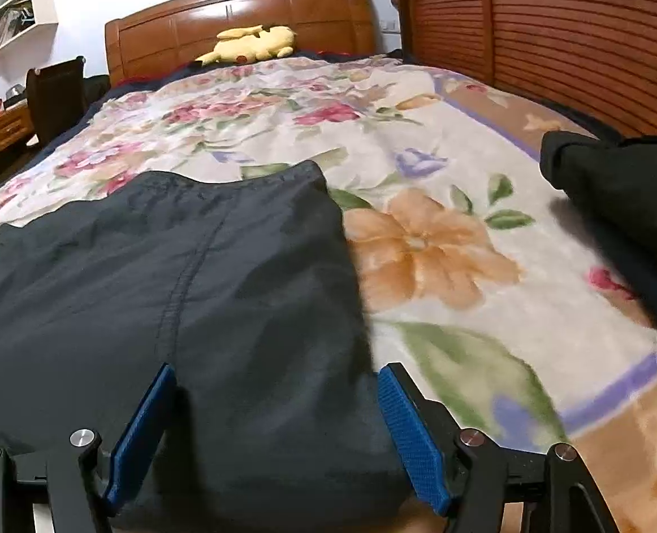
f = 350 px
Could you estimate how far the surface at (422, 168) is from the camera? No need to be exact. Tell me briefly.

About 0.35 m.

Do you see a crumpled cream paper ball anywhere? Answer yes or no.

no

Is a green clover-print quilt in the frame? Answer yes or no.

no

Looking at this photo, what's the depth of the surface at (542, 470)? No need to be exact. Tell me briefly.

The camera is 0.07 m from the surface at (542, 470).

